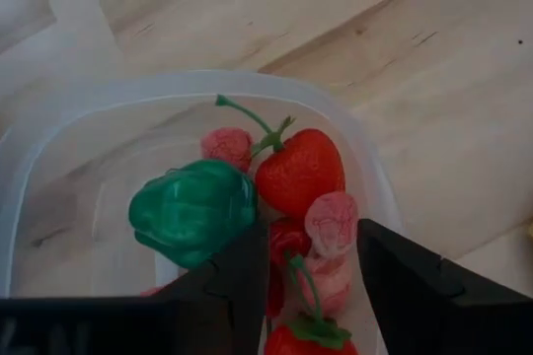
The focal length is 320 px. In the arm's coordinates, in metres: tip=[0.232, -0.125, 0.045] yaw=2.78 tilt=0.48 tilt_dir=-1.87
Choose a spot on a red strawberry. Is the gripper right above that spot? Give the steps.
Red strawberry: at (298, 172)
Spot straight below the gripper: (312, 234)
Gap right in the picture ≈ -0.005 m
Gap up in the picture ≈ 0.024 m
Picture right, in the arm's axes = (cos(yaw), sin(yaw)) = (cos(2.78), sin(2.78)) = (-0.935, 0.354)
Picture up, in the arm's axes = (-sin(yaw), cos(yaw)) = (-0.354, -0.935)
Move = gap right × picture right + gap up × picture up = -0.005 × (-0.935, 0.354) + 0.024 × (-0.354, -0.935) = (-0.004, -0.024) m
Goal = tip + move = (0.232, -0.125) + (-0.004, -0.024) = (0.228, -0.149) m
Distance to move = √((-0.004)² + (-0.024)²) = 0.024 m
Lined up (within 0.02 m)? 0.024 ≥ 0.02, so no
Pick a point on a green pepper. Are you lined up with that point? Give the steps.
Green pepper: at (192, 209)
Spot straight below the gripper: (312, 234)
Gap right in the picture ≈ -0.045 m
Gap up in the picture ≈ 0.010 m
Picture right, in the arm's axes = (cos(yaw), sin(yaw)) = (cos(2.78), sin(2.78)) = (-0.935, 0.354)
Picture up, in the arm's axes = (-sin(yaw), cos(yaw)) = (-0.354, -0.935)
Move = gap right × picture right + gap up × picture up = -0.045 × (-0.935, 0.354) + 0.010 × (-0.354, -0.935) = (0.039, -0.025) m
Goal = tip + move = (0.232, -0.125) + (0.039, -0.025) = (0.271, -0.150) m
Distance to move = √(0.039² + (-0.025)²) = 0.046 m
Lined up (within 0.02 m)? 0.046 ≥ 0.02, so no
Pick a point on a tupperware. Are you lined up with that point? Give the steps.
Tupperware: at (26, 169)
Spot straight below the gripper: (312, 234)
Gap right in the picture ≈ -0.165 m
Gap up in the picture ≈ 0.037 m
Picture right, in the arm's axes = (cos(yaw), sin(yaw)) = (cos(2.78), sin(2.78)) = (-0.935, 0.354)
Picture up, in the arm's axes = (-sin(yaw), cos(yaw)) = (-0.354, -0.935)
Move = gap right × picture right + gap up × picture up = -0.165 × (-0.935, 0.354) + 0.037 × (-0.354, -0.935) = (0.141, -0.093) m
Goal = tip + move = (0.232, -0.125) + (0.141, -0.093) = (0.373, -0.218) m
Distance to move = √(0.141² + (-0.093)²) = 0.169 m
Lined up (within 0.02 m)? 0.169 ≥ 0.02, so no
